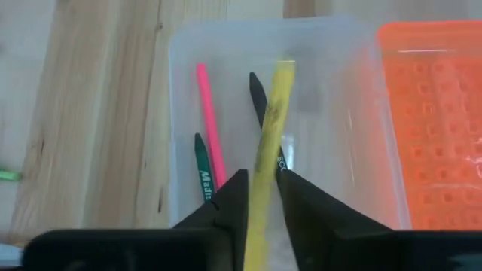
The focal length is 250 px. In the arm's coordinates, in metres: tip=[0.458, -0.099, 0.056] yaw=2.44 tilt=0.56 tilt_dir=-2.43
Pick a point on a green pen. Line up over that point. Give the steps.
Green pen: pixel (202, 178)
Spot straight below the gripper: (247, 181)
Offset right in the image: about -0.031 m
Offset up in the image: about 0.003 m
Image right, in the arm's axes = (cos(yaw), sin(yaw)) = (cos(2.44), sin(2.44)) = (-0.764, 0.645)
Image up, in the arm's axes = (-sin(yaw), cos(yaw)) = (-0.645, -0.764)
Move = offset right * image right + offset up * image up = -0.031 * (-0.764, 0.645) + 0.003 * (-0.645, -0.764) = (0.022, -0.022) m
Target = tip + move = (0.458, -0.099) + (0.022, -0.022) = (0.480, -0.121) m
Distance to move = sqrt(0.022^2 + (-0.022)^2) = 0.031 m
Lined up already (within 0.02 m)? 0.031 >= 0.02, so no
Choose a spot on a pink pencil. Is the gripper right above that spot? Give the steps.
Pink pencil: pixel (210, 134)
Spot straight below the gripper: (247, 181)
Offset right in the image: about -0.026 m
Offset up in the image: about 0.033 m
Image right, in the arm's axes = (cos(yaw), sin(yaw)) = (cos(2.44), sin(2.44)) = (-0.764, 0.645)
Image up, in the arm's axes = (-sin(yaw), cos(yaw)) = (-0.645, -0.764)
Move = offset right * image right + offset up * image up = -0.026 * (-0.764, 0.645) + 0.033 * (-0.645, -0.764) = (-0.001, -0.042) m
Target = tip + move = (0.458, -0.099) + (-0.001, -0.042) = (0.457, -0.141) m
Distance to move = sqrt((-0.001)^2 + (-0.042)^2) = 0.042 m
Lined up (within 0.02 m)? 0.042 >= 0.02, so no
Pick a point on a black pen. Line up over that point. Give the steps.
Black pen: pixel (258, 96)
Spot straight below the gripper: (247, 181)
Offset right in the image: about 0.007 m
Offset up in the image: about 0.060 m
Image right, in the arm's axes = (cos(yaw), sin(yaw)) = (cos(2.44), sin(2.44)) = (-0.764, 0.645)
Image up, in the arm's axes = (-sin(yaw), cos(yaw)) = (-0.645, -0.764)
Move = offset right * image right + offset up * image up = 0.007 * (-0.764, 0.645) + 0.060 * (-0.645, -0.764) = (-0.044, -0.041) m
Target = tip + move = (0.458, -0.099) + (-0.044, -0.041) = (0.414, -0.140) m
Distance to move = sqrt((-0.044)^2 + (-0.041)^2) = 0.060 m
Lined up already (within 0.02 m)? 0.060 >= 0.02, so no
